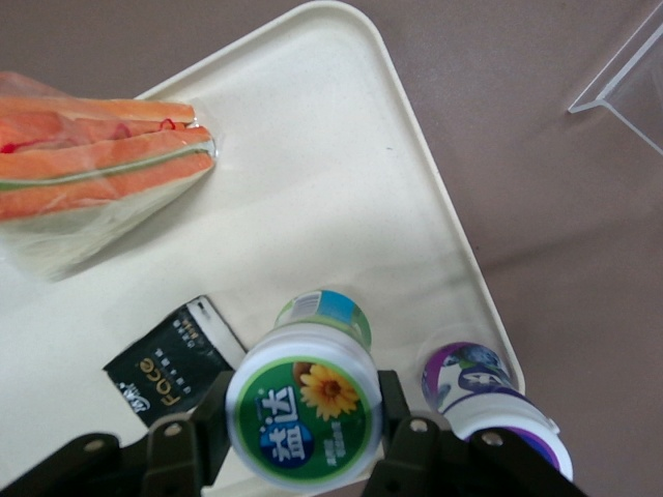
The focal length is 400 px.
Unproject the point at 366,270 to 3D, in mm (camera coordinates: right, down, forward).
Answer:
(18, 13, 238)

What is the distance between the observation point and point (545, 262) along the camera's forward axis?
0.228 meters

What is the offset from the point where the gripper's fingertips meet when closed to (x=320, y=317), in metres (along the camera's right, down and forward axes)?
(0.003, -0.026, 0.007)

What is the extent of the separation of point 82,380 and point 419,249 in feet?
0.800

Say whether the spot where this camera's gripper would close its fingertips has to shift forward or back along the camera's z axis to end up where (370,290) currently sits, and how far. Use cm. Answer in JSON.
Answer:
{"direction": "forward", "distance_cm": 8.5}

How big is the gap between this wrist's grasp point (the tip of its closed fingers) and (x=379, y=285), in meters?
0.096

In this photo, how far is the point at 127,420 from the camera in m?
0.273

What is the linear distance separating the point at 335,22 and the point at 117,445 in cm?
21.5

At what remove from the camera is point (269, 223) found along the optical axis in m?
0.240

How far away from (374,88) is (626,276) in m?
0.178

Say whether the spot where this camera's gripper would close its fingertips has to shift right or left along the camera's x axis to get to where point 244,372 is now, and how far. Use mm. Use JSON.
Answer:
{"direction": "left", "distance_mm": 20}

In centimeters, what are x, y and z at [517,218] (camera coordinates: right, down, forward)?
(10.3, -1.7, 22.6)

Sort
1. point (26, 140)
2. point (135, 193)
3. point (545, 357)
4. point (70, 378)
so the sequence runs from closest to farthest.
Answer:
point (26, 140) → point (135, 193) → point (545, 357) → point (70, 378)

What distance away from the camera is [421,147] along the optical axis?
0.222 m

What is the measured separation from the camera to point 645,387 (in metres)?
0.233

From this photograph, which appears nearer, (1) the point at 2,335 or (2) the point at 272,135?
(2) the point at 272,135

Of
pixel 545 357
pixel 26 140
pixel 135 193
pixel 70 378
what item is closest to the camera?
pixel 26 140

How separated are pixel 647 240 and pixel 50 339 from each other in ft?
1.239

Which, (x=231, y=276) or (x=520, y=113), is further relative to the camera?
(x=231, y=276)

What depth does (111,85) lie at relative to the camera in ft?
0.781

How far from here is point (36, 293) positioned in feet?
0.869

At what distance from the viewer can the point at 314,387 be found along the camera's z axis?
130 millimetres

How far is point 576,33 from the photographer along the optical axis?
20.7 centimetres

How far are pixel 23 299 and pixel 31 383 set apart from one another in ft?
0.200

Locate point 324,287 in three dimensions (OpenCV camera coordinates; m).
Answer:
(-0.007, 0.023, 0.242)

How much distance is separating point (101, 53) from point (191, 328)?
6.79 inches
